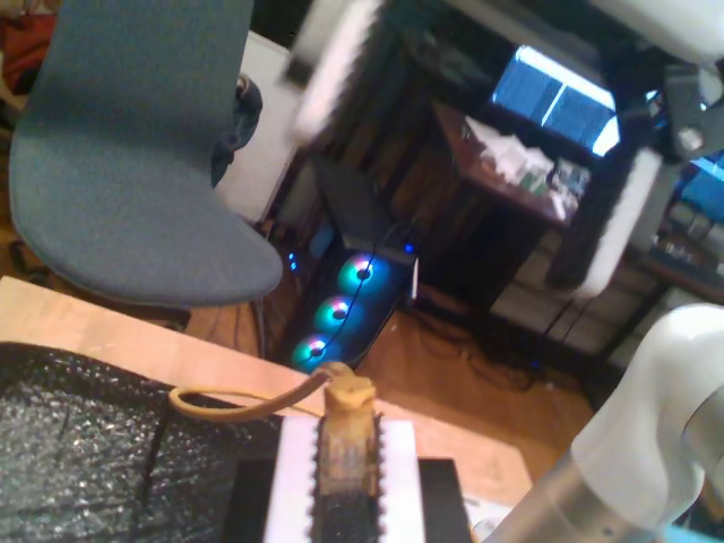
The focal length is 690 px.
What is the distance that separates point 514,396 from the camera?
89.72 inches

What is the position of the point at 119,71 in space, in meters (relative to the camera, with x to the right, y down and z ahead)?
(-0.454, -0.381, 1.296)

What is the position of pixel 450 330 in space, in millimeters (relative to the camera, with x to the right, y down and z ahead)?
(309, 191, 2430)

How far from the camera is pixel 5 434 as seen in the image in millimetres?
410

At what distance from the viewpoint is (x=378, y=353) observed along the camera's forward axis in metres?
2.091

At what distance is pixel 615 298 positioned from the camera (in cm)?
243.5

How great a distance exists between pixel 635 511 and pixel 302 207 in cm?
155.0

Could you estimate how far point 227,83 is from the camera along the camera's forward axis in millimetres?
1438

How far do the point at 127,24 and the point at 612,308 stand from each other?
1.864 metres

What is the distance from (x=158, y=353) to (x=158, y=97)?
0.862 metres

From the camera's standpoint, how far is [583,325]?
2500 millimetres

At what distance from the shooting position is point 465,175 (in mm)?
1750

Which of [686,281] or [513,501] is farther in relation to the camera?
[686,281]

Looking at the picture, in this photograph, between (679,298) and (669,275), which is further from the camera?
(679,298)

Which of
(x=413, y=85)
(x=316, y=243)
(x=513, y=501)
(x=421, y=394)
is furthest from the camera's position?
(x=413, y=85)

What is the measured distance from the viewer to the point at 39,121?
50.58 inches

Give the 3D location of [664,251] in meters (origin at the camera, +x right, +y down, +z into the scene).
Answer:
(0.978, -0.081, 2.257)

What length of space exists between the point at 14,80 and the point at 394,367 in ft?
4.053

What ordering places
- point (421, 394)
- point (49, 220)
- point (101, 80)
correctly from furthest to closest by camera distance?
1. point (421, 394)
2. point (101, 80)
3. point (49, 220)

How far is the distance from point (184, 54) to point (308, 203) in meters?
0.649

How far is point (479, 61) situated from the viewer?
2.290 m

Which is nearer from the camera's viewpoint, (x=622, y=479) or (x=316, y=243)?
(x=622, y=479)

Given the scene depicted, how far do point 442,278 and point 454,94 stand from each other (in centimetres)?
66.5
